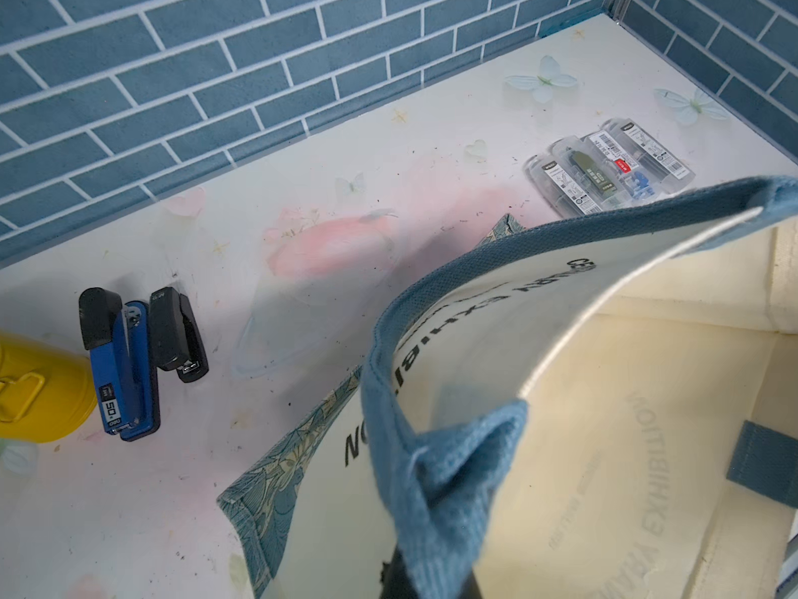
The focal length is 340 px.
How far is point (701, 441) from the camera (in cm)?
24.6
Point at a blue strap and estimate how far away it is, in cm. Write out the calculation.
Pixel: (777, 465)
Edges: (766, 496), (789, 436)
Size in pixels = √((789 - 766)² + (496 - 436)²) = 64 px
Actual size ≈ 4.0 cm
Distance = focal length × actual size / size in pixels = 340 × 4.0 / 64 = 21.2 cm
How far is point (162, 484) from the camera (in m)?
0.35
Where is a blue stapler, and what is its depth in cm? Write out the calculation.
Pixel: (112, 322)
Edges: (110, 291), (131, 440)
Size in pixels = √((131 - 110)² + (440 - 291)²) = 150 px
Actual size ≈ 15.4 cm
Distance = focal length × actual size / size in pixels = 340 × 15.4 / 150 = 34.9 cm
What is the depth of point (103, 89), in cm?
39.6
